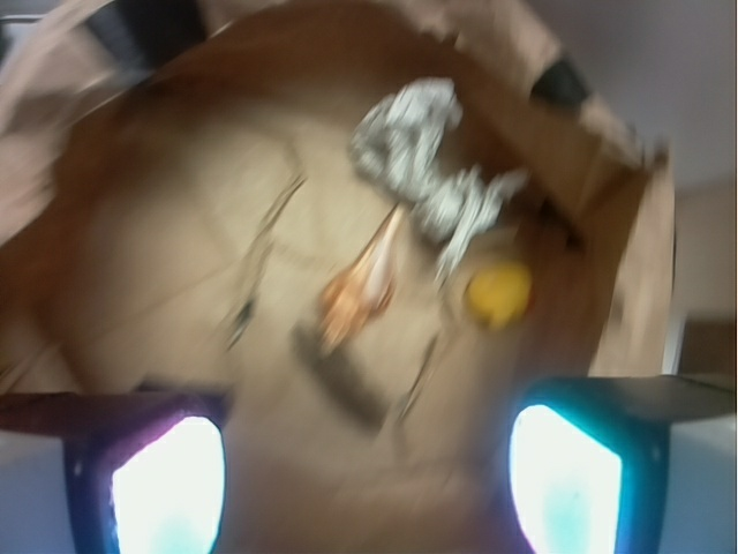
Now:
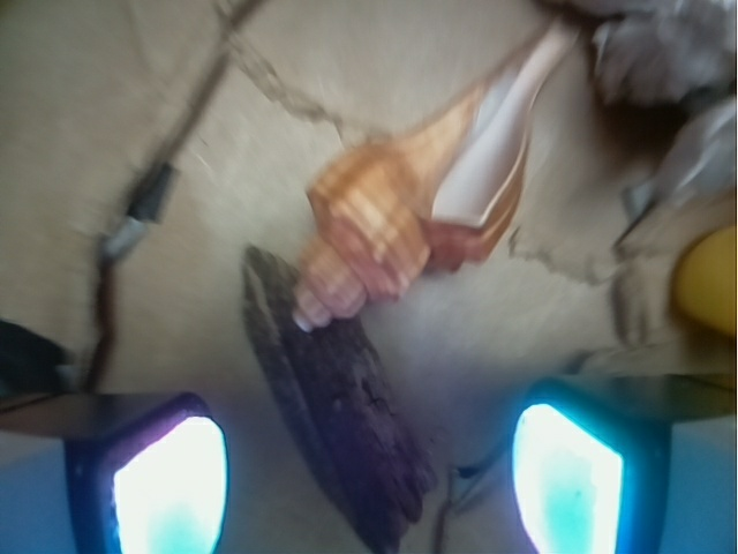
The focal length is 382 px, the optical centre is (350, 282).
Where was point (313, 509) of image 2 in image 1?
[345, 431]
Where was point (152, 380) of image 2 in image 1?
[262, 391]
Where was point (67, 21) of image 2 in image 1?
[186, 239]
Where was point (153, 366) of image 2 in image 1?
[262, 384]
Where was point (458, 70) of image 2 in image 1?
[362, 234]
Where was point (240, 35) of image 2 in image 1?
[271, 236]
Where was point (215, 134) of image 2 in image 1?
[270, 280]
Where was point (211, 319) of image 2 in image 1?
[284, 357]
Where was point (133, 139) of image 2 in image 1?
[235, 289]
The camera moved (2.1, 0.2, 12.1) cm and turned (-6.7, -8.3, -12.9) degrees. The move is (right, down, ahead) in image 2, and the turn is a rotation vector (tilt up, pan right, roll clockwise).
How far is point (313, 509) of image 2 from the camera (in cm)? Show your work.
Same point in image 1: (345, 431)
Lens distortion: small
With the camera's turn undone = (345, 431) rotated by (6.7, 8.3, 12.9) degrees = (372, 384)
Disparity in y = 384 - 509 = -125 px
Pixels from centre = 384 - 282 = 102 px
Depth = (focal length × move down - pixels from centre × move ahead) / disparity = (382 × 0.2 - 102 × 12.1) / (-125) = (76.4 - 1234.2) / (-125) = -1157.8 / (-125) = 9.3 cm
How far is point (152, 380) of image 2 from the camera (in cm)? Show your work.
Same point in image 1: (262, 391)
Lens distortion: small
With the camera's turn undone = (262, 391) rotated by (6.7, 8.3, 12.9) degrees = (304, 327)
Disparity in x = 304 - 152 = 152 px
Pixels from centre = 304 - 350 = -46 px
Depth = (focal length × move right - pixels from centre × move ahead) / disparity = (382 × 2.1 - (-46) × 12.1) / 152 = (802.2 - (-556.6)) / 152 = 1358.8 / 152 = 8.9 cm
